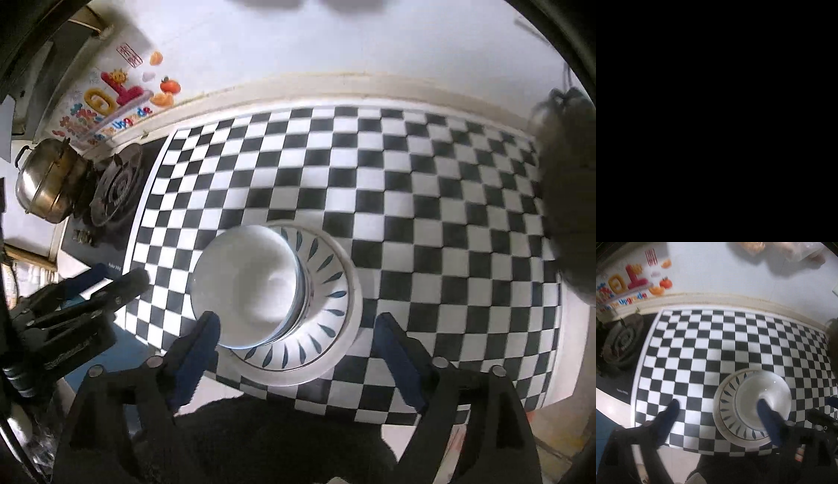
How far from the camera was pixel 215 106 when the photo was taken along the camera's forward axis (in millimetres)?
478

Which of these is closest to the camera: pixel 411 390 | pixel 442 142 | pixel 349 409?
pixel 411 390

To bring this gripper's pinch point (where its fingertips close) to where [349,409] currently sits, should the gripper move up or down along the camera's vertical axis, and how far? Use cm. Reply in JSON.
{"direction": "down", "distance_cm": 18.8}

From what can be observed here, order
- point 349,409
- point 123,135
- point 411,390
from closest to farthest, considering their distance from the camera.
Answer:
point 411,390 → point 349,409 → point 123,135

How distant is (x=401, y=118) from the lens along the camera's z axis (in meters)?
0.351

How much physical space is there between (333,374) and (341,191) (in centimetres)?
27.2

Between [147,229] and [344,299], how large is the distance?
0.452 meters

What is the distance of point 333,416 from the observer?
269mm

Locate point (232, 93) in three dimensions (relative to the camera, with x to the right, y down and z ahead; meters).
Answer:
(-0.157, -0.380, 0.438)

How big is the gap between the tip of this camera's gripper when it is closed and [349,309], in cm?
15.3

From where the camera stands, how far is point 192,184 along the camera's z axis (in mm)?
438

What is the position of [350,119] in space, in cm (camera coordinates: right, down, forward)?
(9.9, -25.1, 37.6)

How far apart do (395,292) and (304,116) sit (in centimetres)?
36.6

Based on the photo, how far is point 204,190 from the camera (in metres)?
0.423

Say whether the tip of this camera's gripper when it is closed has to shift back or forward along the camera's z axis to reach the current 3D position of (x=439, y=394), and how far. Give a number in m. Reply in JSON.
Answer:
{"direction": "back", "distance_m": 0.075}

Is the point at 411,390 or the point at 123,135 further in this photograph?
the point at 123,135

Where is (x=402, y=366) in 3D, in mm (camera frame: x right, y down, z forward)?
(43, 46, 78)

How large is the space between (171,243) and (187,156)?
0.217 m

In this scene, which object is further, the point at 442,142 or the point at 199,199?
the point at 199,199

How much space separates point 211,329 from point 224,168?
0.396m

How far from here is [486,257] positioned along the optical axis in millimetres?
263

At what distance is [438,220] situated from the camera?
0.297 m

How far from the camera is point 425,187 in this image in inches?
12.31

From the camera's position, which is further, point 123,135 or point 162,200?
point 123,135

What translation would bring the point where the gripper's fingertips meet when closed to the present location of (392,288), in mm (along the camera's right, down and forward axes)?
(129, 12, 165)

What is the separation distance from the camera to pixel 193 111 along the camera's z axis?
49.8 cm

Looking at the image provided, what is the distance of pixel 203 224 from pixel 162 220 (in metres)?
0.125
